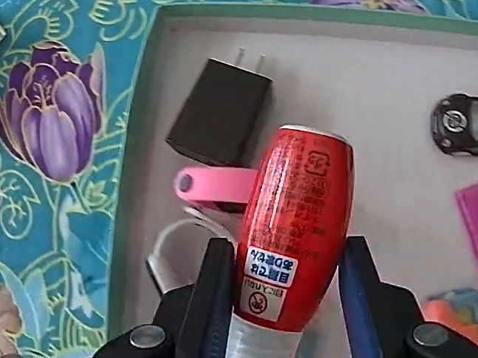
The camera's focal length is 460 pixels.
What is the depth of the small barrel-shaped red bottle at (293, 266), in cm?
11.3
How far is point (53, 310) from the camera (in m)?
0.23
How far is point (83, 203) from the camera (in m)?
0.25
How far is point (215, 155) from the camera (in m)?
0.22
